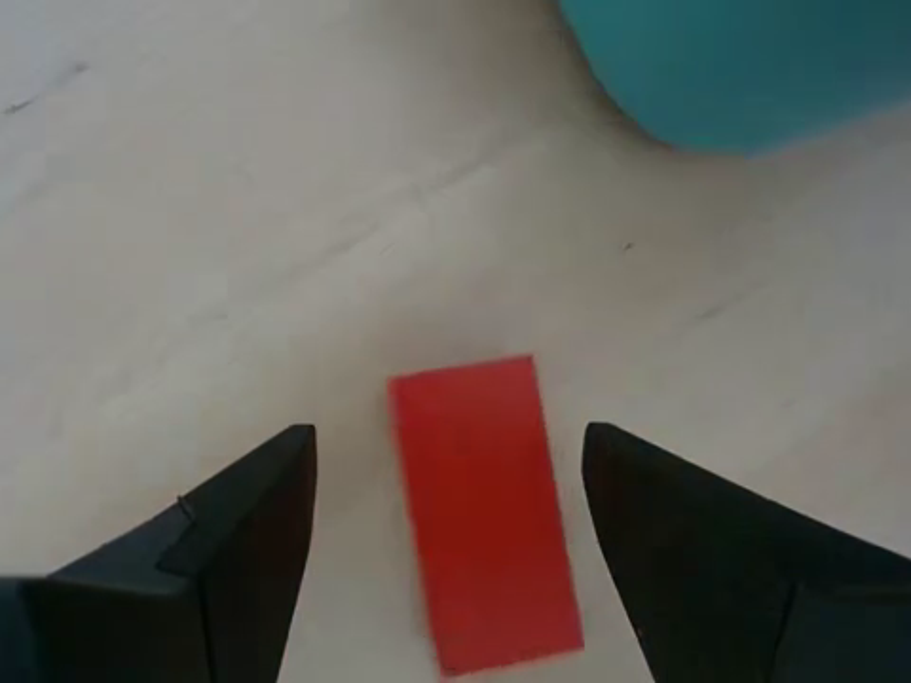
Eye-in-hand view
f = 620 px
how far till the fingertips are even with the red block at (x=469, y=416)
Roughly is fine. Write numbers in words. eighteen millimetres
